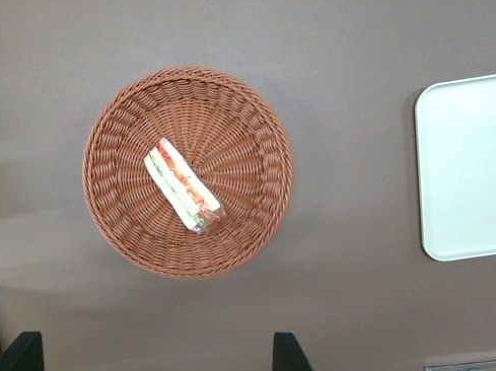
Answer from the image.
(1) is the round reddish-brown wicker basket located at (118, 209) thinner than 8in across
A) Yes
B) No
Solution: B)
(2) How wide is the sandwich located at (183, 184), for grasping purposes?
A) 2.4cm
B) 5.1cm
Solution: B)
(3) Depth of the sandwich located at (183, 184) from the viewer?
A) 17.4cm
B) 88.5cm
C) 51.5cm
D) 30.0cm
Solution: C)
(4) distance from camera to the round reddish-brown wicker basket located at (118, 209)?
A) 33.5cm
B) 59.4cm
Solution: B)
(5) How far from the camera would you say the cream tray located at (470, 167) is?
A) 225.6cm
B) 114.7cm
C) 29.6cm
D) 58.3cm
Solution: D)
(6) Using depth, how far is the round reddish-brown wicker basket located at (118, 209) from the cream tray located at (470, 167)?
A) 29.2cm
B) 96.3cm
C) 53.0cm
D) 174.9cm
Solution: C)
